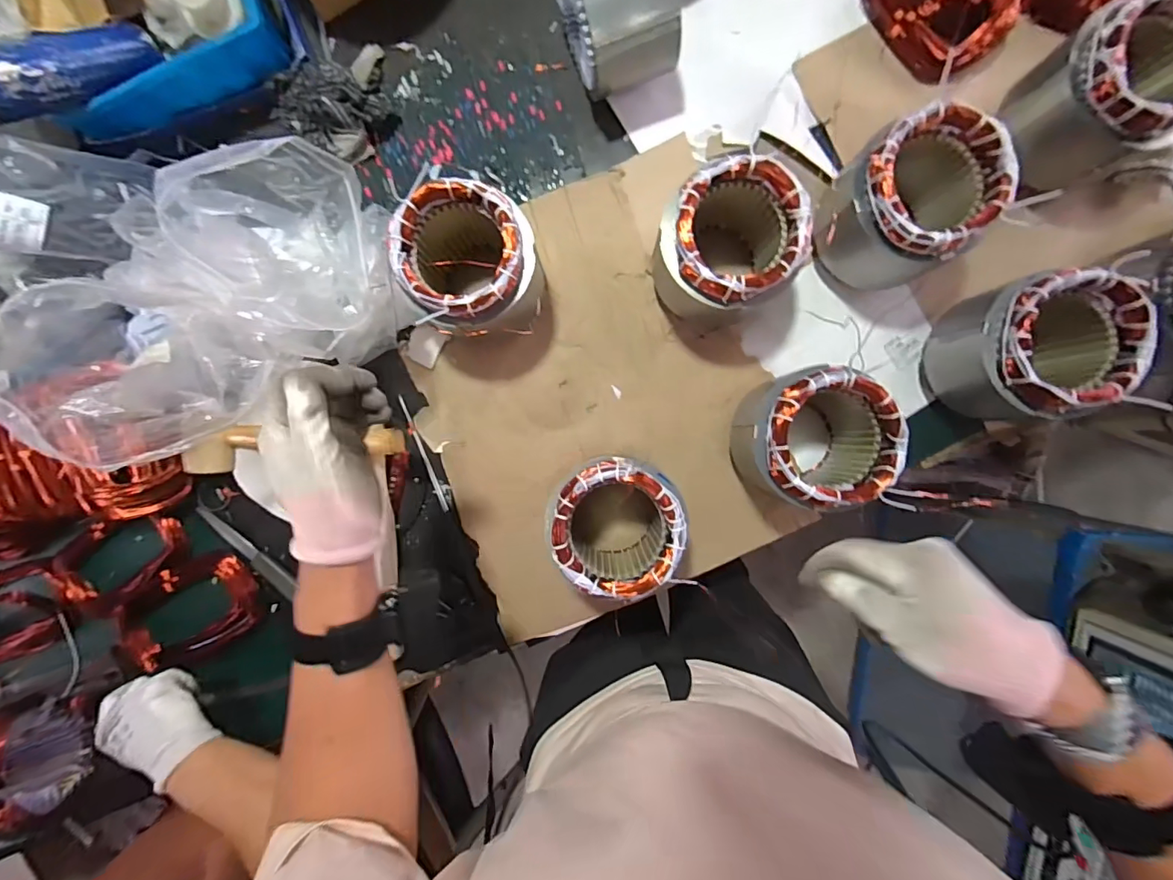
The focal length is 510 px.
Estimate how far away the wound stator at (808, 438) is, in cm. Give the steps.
Edge pixels: (729, 442), (908, 442)
Actual span ≈ 20.8 cm
Span in pixels = 908 − 729 = 179 px
Distance = focal length × actual span / span in pixels = 510 × 20.8 / 179 = 59.3 cm
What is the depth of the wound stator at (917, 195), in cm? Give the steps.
Edge pixels: (994, 117), (834, 279)
Actual span ≈ 26.3 cm
Span in pixels = √((994 − 834)² + (279 − 117)²) = 228 px
Distance = focal length × actual span / span in pixels = 510 × 26.3 / 228 = 58.8 cm
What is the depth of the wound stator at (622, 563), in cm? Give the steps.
Edge pixels: (618, 456), (618, 601)
Actual span ≈ 17.2 cm
Span in pixels = 601 − 456 = 145 px
Distance = focal length × actual span / span in pixels = 510 × 17.2 / 145 = 60.5 cm
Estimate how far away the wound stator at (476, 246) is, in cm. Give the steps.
Edge pixels: (466, 177), (466, 336)
Actual span ≈ 18.7 cm
Span in pixels = 336 − 177 = 159 px
Distance = focal length × actual span / span in pixels = 510 × 18.7 / 159 = 60.0 cm
